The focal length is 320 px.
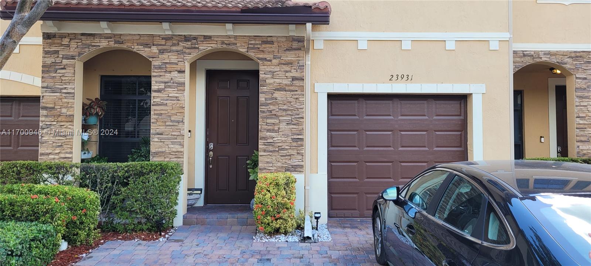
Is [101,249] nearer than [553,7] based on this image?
Yes

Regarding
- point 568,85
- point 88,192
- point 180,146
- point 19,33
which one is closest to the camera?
point 19,33

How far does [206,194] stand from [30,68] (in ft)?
13.9

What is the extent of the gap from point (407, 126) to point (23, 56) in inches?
300

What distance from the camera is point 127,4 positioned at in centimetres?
525

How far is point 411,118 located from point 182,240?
4.67 meters

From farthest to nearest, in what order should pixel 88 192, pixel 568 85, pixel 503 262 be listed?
1. pixel 568 85
2. pixel 88 192
3. pixel 503 262

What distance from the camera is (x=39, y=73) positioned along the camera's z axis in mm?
6438

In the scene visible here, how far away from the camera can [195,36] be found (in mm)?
5770

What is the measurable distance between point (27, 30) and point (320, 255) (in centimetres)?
452

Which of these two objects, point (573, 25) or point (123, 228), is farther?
point (573, 25)

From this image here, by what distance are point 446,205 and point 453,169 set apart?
402mm

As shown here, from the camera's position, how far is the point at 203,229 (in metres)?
5.57

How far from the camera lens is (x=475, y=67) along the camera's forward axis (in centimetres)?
614

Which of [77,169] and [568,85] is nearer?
[77,169]

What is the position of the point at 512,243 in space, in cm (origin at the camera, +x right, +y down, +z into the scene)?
(129, 66, 192)

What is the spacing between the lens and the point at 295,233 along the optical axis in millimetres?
5316

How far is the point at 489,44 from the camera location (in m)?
6.16

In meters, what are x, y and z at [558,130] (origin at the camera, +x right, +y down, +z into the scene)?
(6.34, -0.06, 7.80)

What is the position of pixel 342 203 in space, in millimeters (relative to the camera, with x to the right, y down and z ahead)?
(918, 1379, 6301)

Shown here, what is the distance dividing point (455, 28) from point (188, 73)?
510 cm

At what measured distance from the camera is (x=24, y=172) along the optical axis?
520 cm

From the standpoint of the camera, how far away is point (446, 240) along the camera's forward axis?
2451 millimetres
